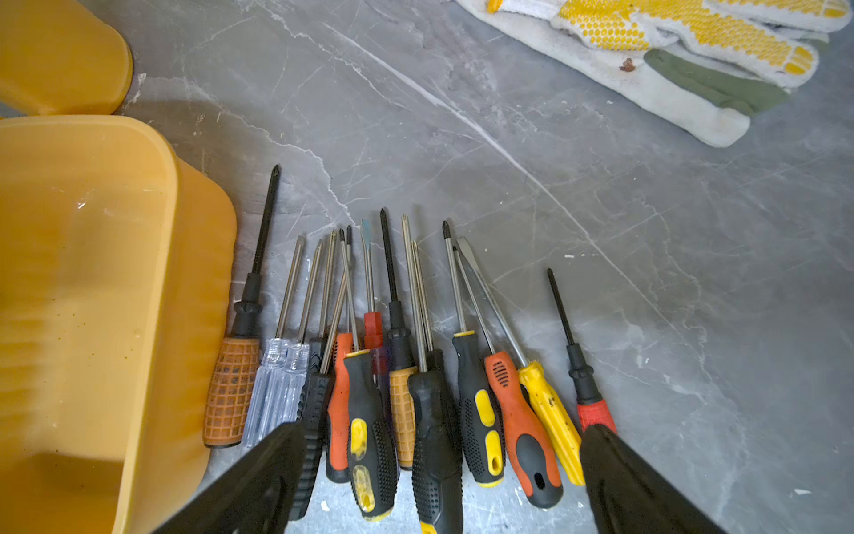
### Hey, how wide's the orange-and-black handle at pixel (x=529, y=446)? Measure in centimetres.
2.2 centimetres

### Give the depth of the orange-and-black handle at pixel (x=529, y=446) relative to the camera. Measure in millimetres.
175 millimetres

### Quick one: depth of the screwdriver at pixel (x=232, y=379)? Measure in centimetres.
19.5 centimetres

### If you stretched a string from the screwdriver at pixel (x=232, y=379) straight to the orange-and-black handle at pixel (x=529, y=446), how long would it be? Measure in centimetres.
19.0 centimetres

